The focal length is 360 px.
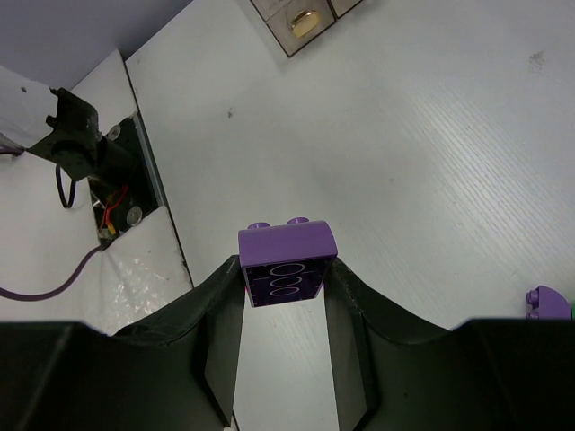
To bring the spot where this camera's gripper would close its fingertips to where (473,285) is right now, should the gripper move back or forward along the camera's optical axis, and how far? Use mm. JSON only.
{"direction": "forward", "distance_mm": 153}

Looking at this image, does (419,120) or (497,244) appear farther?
(419,120)

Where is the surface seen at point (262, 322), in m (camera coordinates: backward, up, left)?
(-0.377, -0.116, 0.023)

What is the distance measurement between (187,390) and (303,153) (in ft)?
1.213

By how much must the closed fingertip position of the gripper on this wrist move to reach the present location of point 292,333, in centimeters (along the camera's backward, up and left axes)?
(-21.0, -10.0, -0.8)

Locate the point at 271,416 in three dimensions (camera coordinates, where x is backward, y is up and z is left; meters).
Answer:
(-0.342, -0.197, 0.012)

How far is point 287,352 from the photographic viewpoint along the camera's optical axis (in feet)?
1.165

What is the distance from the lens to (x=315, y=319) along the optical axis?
35.3cm

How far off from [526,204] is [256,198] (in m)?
0.274

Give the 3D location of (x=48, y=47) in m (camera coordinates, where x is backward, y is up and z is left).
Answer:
(-0.626, 0.299, 0.422)

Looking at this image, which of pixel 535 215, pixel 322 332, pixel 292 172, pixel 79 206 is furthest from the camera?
pixel 79 206

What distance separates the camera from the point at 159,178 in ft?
1.707

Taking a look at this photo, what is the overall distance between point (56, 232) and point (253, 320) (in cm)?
41.6

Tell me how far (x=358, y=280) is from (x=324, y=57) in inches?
15.93

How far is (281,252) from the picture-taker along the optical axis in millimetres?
114

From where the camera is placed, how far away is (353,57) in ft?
1.411

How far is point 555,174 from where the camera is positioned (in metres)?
0.300

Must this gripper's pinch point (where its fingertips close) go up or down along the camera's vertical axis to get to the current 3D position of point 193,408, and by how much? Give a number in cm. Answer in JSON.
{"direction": "down", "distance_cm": 1.9}

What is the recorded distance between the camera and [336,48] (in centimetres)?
44.7

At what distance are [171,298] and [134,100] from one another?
359 mm

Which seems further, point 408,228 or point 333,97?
point 333,97

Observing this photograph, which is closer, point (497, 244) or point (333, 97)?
point (497, 244)

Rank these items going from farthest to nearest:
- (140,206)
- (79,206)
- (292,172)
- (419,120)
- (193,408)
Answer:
(79,206) > (140,206) > (292,172) > (419,120) > (193,408)

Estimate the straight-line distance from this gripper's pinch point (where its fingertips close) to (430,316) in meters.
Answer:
0.216

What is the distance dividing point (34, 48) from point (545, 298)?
813 millimetres

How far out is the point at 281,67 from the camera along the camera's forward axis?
477 millimetres

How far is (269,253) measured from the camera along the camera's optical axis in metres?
0.114
